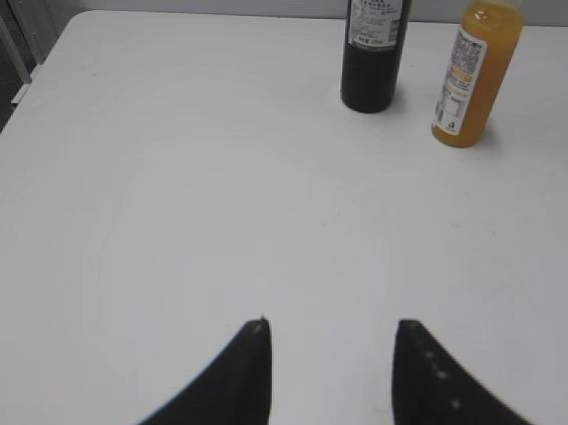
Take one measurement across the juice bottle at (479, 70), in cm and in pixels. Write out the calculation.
Physical size ≈ 4.9 cm
Edge pixels: (451, 61), (502, 79)
Size in pixels = √((502 − 451)² + (79 − 61)²) = 54 px
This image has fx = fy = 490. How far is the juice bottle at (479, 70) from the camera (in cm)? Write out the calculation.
Depth = focal length × physical size ÷ size in pixels = 490 × 4.9 ÷ 54 = 44.5 cm
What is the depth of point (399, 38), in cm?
48.7
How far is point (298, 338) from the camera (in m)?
0.37
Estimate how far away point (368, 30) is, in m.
0.47
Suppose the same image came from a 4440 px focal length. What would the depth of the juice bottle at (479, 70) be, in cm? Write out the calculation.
Depth = focal length × physical size ÷ size in pixels = 4440 × 4.9 ÷ 54 = 402.9 cm
